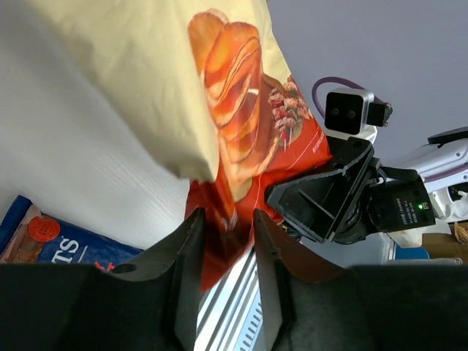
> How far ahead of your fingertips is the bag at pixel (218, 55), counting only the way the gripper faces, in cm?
Moving straight along its axis, the tool tip reaches the level of the bag at pixel (218, 55) after 6.7cm.
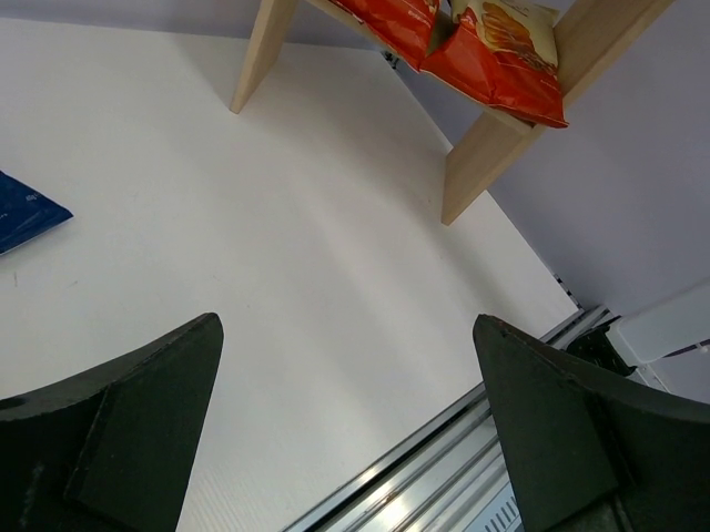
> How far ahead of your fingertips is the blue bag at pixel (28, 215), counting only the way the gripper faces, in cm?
Moving straight along its axis, the tool tip reaches the level of the blue bag at pixel (28, 215) after 21.7cm.
